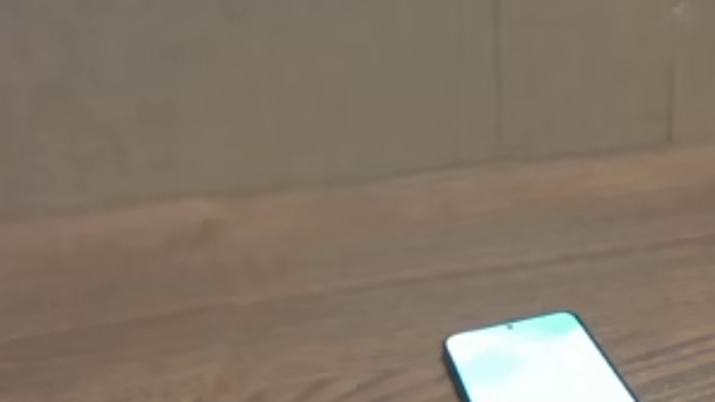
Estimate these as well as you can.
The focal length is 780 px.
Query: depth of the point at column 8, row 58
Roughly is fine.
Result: 591 mm
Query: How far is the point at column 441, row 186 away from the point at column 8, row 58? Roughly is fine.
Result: 307 mm
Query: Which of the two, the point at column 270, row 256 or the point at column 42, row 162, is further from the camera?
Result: the point at column 42, row 162
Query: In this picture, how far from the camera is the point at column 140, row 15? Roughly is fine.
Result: 583 mm
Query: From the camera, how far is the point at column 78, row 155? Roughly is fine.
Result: 619 mm
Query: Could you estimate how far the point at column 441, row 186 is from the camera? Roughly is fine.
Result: 603 mm
